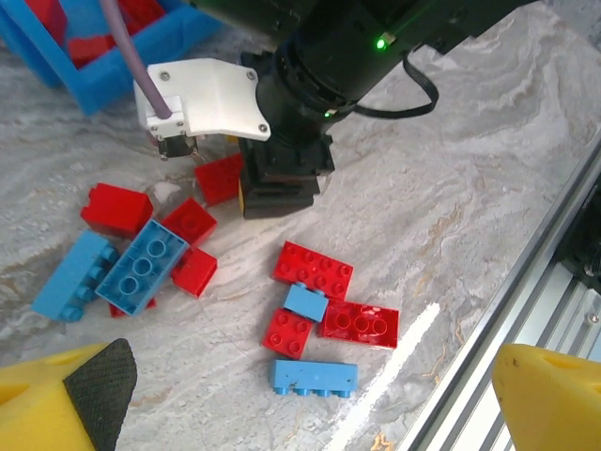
From the camera's view, the hand is located, with respect to the light blue lego brick at x=86, y=263, on the right.
The vertical direction in the picture that takes the light blue lego brick at x=86, y=263 to the blue bin at x=99, y=84 is up.
Direction to move the gripper sideways, away from the red lego at x=117, y=211: right.
For it to be horizontally centred in the picture, the blue bin at x=99, y=84 would have to travel to the right.
